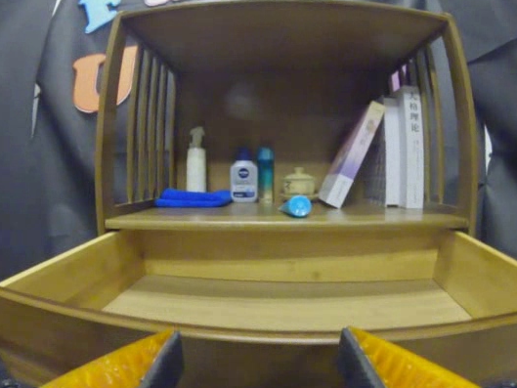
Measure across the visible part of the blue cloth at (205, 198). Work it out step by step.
Physical span ≈ 14.6 cm
Edge pixels: (157, 198), (232, 198)
Apparent span = 232 - 157 = 75 px
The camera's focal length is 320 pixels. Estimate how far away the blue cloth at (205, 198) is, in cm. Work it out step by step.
Depth = focal length × physical span / apparent span = 320 × 14.6 / 75 = 62.3 cm
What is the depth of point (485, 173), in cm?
91.5
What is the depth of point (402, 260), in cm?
44.8
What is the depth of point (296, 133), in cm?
71.0
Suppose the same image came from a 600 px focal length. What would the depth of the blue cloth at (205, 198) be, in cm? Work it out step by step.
Depth = focal length × physical span / apparent span = 600 × 14.6 / 75 = 116.8 cm
